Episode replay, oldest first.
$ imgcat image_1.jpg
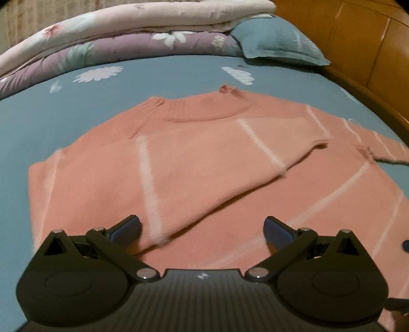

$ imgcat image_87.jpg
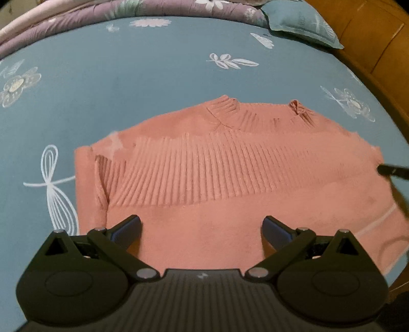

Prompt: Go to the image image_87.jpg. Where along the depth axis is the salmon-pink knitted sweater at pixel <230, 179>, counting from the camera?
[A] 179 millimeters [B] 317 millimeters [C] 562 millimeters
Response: [A]

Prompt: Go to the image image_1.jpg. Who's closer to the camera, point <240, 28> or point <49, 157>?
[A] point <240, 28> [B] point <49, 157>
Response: [B]

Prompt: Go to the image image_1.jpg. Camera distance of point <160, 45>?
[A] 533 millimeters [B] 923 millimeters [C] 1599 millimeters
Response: [A]

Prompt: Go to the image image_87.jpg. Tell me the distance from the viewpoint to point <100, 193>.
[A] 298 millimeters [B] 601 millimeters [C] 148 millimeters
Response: [C]

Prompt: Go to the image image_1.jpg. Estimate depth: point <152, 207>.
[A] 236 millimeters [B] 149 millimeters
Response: [B]

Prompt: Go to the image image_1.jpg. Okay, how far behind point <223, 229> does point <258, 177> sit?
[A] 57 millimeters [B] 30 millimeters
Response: [B]

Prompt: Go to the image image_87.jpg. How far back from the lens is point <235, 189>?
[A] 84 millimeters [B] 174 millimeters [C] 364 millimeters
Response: [B]

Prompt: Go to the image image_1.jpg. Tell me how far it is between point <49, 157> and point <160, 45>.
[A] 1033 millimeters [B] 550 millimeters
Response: [B]

